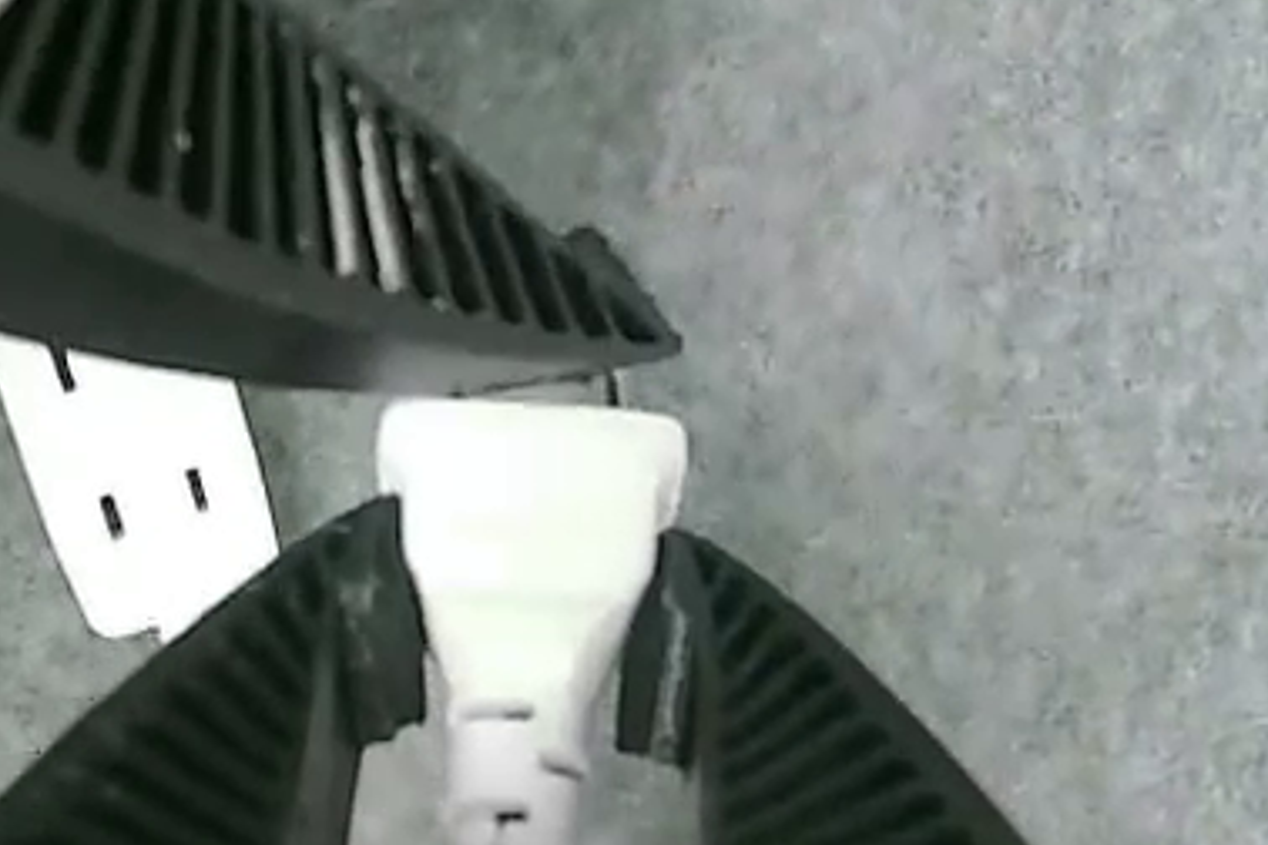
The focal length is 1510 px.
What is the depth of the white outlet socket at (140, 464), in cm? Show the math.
True size ≈ 2.9 cm
Endpoints: (33, 500), (247, 429)
Size in the image = sqrt((247 - 33)^2 + (500 - 429)^2) = 225 px
Depth = focal length * true size / size in the image = 1510 * 2.9 / 225 = 19.5 cm
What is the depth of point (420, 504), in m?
0.12
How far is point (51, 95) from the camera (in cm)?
7.8
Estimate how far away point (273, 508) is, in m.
0.23
